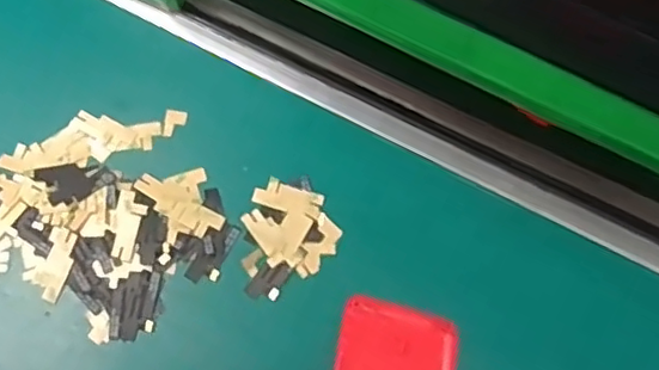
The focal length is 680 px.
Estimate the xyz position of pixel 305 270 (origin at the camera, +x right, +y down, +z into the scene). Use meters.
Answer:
(-0.018, 0.048, 0.406)

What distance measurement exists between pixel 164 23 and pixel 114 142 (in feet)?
0.298

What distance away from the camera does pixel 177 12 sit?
0.439 metres

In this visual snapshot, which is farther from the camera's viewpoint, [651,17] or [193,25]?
[193,25]

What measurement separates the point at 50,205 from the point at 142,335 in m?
0.094

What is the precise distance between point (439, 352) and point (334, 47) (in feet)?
0.720

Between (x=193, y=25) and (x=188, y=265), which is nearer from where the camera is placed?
(x=188, y=265)

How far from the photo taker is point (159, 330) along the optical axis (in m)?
0.388

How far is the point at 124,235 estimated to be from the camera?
1.294 ft

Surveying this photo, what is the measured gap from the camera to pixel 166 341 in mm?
387

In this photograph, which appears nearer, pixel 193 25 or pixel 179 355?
pixel 179 355

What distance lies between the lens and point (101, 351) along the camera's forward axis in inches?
14.96

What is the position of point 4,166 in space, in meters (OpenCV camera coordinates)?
(-0.201, -0.010, 0.396)

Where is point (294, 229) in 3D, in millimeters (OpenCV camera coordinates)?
(-24, 26, 412)

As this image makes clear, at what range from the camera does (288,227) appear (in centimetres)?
41.2

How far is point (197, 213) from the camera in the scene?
15.96 inches

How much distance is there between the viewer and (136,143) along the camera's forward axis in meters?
0.415

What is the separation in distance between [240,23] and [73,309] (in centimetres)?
21.8

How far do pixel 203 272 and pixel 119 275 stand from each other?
0.161 feet

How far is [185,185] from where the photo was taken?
409 millimetres

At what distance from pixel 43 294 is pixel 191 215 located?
9.6 cm
